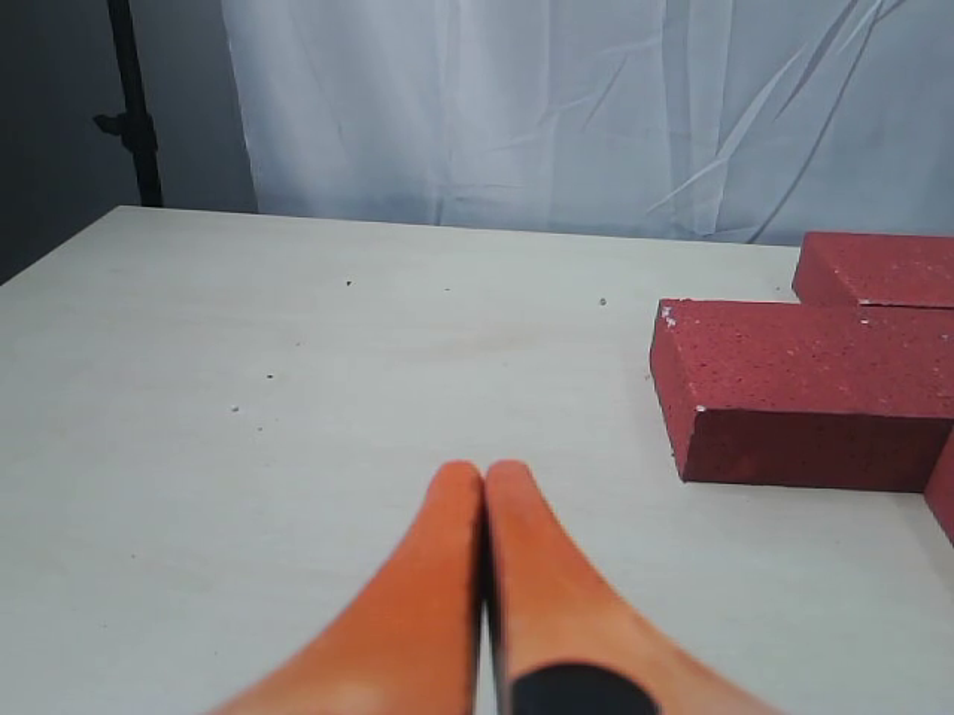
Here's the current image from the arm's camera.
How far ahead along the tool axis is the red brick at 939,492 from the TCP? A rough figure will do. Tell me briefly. Roughly 225 mm ahead of the tips.
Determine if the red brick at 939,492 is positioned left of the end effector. no
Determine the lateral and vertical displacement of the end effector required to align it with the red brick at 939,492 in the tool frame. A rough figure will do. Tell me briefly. Move 237 mm right and 142 mm down.
